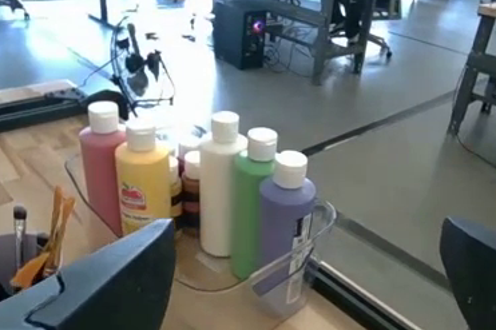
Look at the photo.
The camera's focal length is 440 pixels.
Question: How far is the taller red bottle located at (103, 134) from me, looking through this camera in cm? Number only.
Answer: 42.1

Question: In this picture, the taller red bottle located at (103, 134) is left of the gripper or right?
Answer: left

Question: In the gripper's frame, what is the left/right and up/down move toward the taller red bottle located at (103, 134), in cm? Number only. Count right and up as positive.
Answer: (-18.0, -6.2)

